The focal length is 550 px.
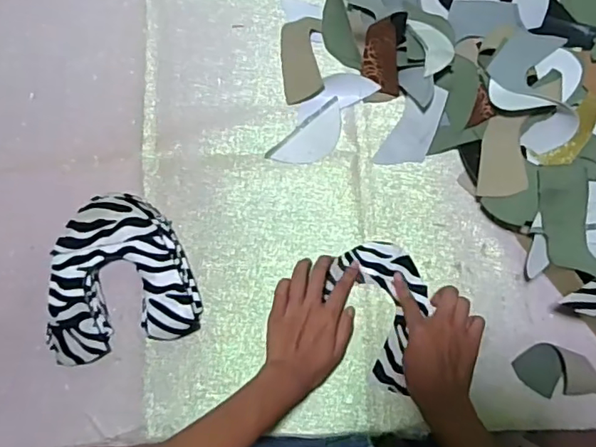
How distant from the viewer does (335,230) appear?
66.2cm

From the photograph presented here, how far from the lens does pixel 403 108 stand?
673 mm

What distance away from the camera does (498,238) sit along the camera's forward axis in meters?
0.650

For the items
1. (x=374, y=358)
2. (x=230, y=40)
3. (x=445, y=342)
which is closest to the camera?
(x=445, y=342)

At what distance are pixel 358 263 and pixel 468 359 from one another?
16.2 cm

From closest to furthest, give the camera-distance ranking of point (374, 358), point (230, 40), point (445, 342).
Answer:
point (445, 342) < point (374, 358) < point (230, 40)

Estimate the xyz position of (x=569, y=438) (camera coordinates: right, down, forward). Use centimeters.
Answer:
(62.0, 48.7, 124.3)

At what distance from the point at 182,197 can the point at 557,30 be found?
20.15 inches

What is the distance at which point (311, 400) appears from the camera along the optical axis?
0.632m

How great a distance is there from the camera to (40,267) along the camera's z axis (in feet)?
2.320

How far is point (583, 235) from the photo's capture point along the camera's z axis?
0.540m

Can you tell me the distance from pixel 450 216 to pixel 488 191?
2.62 inches

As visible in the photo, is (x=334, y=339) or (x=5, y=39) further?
(x=5, y=39)

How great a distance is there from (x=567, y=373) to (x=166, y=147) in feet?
1.765

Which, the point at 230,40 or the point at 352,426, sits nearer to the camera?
the point at 352,426

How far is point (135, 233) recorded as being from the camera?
63.7 cm

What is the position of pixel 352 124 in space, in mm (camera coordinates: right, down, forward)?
(70, -125, 677)

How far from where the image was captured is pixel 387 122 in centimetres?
67.6

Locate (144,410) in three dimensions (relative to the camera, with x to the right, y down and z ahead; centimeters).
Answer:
(-16.6, 20.6, 65.2)

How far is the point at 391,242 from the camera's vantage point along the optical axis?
0.653m

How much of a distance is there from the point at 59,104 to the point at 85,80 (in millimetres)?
43

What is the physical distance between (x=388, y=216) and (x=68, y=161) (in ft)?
1.311
